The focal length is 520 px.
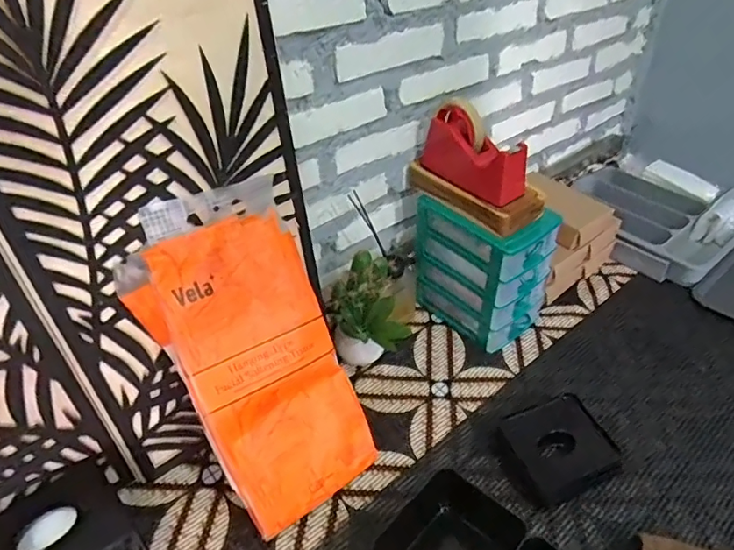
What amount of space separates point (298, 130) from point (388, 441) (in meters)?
0.429

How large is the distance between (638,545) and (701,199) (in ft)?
2.422

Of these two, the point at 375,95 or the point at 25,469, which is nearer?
the point at 25,469

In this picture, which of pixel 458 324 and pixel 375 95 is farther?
pixel 458 324

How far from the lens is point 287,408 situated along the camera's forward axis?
0.614 m

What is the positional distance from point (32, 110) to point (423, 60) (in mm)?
481

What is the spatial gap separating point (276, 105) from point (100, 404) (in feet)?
1.273

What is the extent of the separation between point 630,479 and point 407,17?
660mm

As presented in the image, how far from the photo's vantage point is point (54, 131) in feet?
1.568

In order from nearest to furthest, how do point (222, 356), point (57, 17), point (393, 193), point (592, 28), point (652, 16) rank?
point (57, 17)
point (222, 356)
point (393, 193)
point (592, 28)
point (652, 16)

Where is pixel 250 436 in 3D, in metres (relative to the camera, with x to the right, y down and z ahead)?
(-0.126, 0.178, 0.589)

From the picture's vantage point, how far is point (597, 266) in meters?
0.981

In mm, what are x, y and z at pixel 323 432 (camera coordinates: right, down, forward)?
(-50, 186, 627)

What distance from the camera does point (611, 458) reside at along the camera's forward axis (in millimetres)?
644

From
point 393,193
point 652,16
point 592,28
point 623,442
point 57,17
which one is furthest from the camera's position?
point 652,16

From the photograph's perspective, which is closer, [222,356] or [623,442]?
[222,356]

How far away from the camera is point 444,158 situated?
0.755 meters

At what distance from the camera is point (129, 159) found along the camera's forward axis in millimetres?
529

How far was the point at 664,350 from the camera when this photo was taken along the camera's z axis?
0.795m

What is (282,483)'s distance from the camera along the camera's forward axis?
1.949ft

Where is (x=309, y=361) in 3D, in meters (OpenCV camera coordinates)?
(-0.065, 0.101, 0.624)

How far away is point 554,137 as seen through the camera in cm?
104.5

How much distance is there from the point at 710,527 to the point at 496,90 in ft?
2.264
